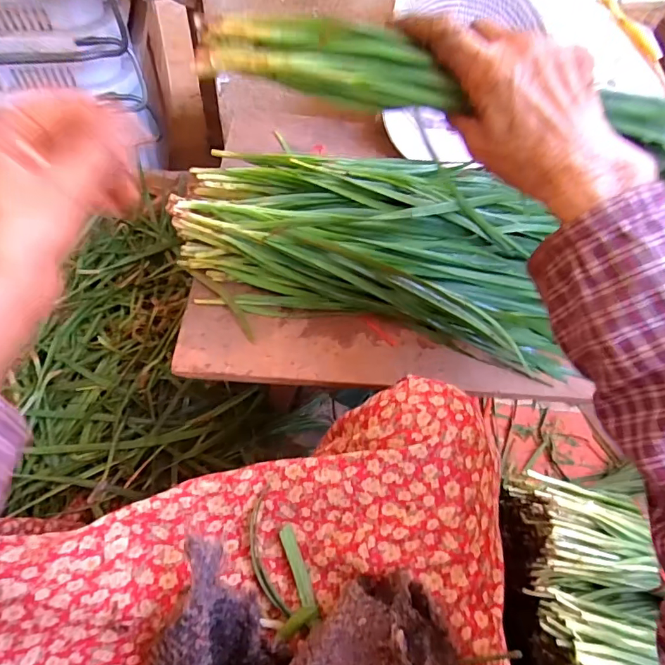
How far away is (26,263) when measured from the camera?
0.700 feet

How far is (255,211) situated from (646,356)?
34.1 centimetres

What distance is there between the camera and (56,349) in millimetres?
705

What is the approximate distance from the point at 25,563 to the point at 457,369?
382mm

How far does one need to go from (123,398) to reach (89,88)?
0.492 m

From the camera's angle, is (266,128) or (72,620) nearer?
(72,620)

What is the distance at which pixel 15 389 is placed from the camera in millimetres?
678

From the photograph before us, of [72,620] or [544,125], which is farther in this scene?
[72,620]

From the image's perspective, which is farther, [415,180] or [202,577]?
[415,180]

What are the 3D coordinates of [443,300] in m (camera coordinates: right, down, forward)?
(0.107, -0.031, 0.453)

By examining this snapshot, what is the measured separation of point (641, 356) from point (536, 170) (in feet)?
0.380

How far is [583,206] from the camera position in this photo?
25.2 cm

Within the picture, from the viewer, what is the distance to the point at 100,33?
0.672m

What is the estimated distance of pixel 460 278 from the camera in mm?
508

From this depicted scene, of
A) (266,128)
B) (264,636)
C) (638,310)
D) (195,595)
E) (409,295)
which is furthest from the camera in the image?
(266,128)

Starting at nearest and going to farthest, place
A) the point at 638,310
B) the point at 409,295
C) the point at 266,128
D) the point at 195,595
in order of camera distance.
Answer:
the point at 638,310
the point at 195,595
the point at 409,295
the point at 266,128

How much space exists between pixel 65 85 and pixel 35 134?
2.065 ft

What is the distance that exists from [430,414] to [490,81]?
0.217m

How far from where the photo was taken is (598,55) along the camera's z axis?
1.020 metres

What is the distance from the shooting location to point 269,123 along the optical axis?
2.204 ft

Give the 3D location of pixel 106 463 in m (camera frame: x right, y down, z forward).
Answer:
(-0.319, 0.185, 0.661)

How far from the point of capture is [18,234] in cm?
20.7

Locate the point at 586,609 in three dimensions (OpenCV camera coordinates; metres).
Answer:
(0.286, 0.313, 0.529)
